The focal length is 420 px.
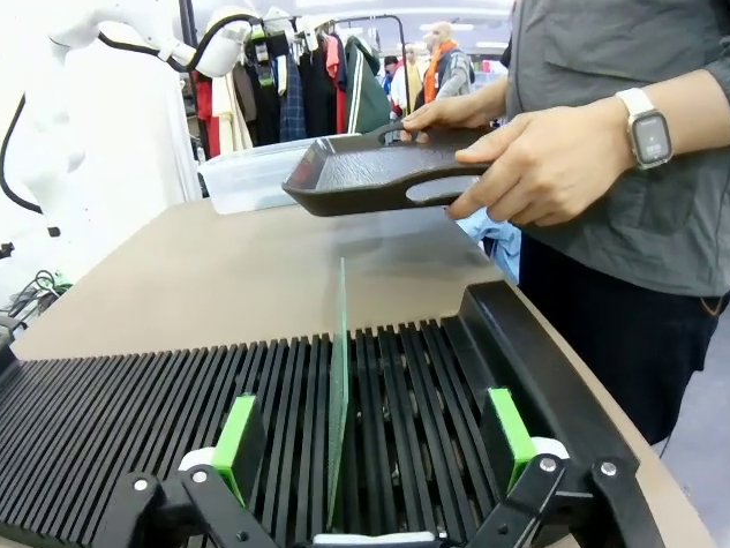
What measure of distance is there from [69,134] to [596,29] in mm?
1046

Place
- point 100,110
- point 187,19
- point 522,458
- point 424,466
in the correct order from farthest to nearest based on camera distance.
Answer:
1. point 187,19
2. point 100,110
3. point 424,466
4. point 522,458

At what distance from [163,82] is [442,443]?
88.85 inches

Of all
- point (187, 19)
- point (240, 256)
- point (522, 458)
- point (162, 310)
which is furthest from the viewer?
point (187, 19)

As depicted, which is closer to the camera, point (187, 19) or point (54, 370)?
point (54, 370)

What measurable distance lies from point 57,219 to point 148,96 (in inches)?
46.20

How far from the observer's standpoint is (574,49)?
345mm

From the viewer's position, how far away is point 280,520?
160 millimetres

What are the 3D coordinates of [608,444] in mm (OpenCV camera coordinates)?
(105, 73, 148)

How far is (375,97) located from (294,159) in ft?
4.022

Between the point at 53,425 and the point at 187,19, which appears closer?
the point at 53,425

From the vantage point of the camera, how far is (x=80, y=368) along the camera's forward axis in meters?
0.286

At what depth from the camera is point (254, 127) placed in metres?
1.918

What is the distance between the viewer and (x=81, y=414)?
0.232 metres

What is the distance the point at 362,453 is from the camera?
0.672ft

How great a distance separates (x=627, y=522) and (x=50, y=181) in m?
1.070

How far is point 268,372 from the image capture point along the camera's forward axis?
0.901 feet

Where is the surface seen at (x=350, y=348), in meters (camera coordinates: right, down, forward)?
(-0.011, 0.054, 0.298)

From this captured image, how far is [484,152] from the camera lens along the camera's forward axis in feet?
1.051

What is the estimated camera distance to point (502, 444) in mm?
123

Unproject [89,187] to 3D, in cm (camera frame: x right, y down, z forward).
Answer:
(-71.1, -22.7, 89.7)

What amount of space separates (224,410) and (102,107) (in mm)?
2029

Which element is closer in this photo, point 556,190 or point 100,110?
point 556,190
